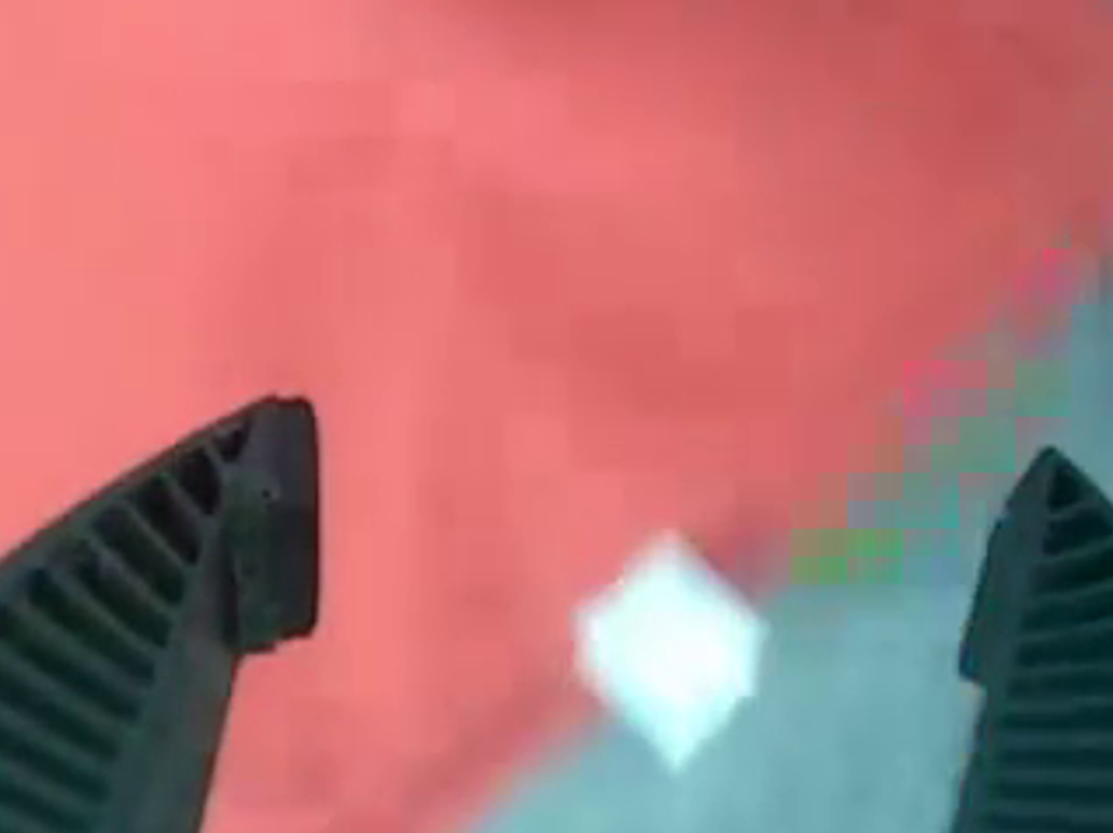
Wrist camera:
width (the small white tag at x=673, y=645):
2.2 cm
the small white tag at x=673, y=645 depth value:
20.3 cm
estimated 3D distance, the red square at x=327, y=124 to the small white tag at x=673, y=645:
8.0 cm
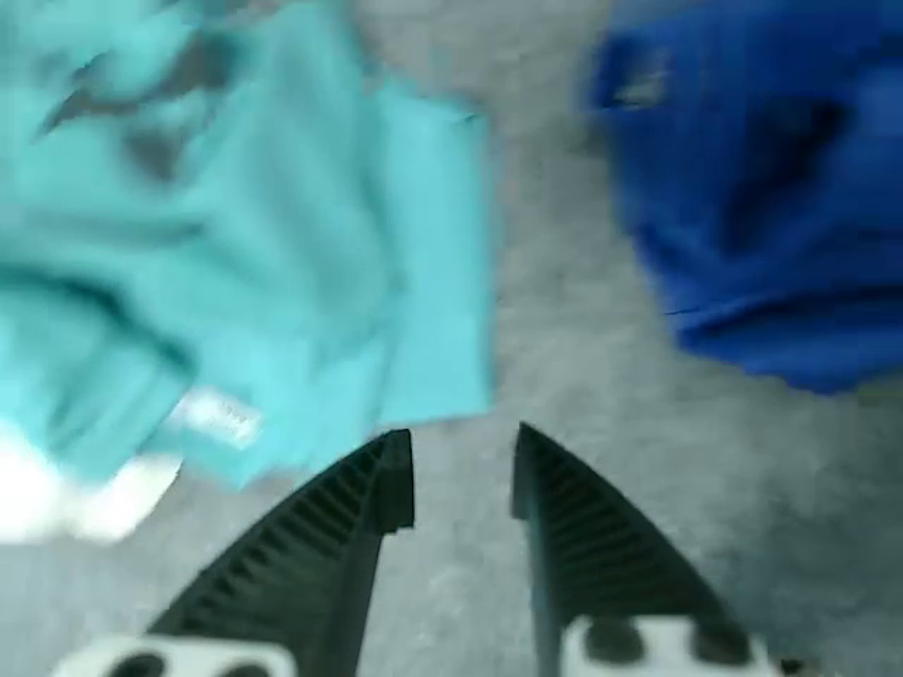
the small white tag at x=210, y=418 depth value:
25.4 cm
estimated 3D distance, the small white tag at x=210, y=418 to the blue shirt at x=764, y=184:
21.7 cm
